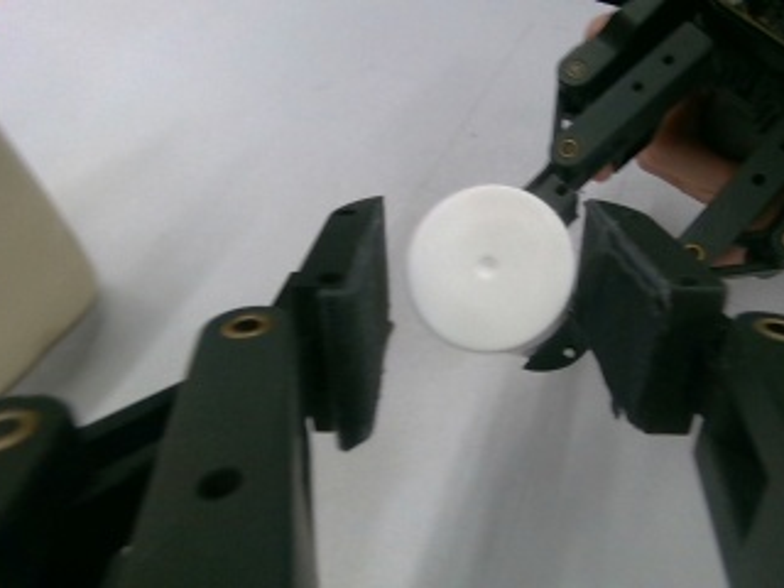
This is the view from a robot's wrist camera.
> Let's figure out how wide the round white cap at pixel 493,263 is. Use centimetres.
3.0 cm.
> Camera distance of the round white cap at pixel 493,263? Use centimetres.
9.7 cm.
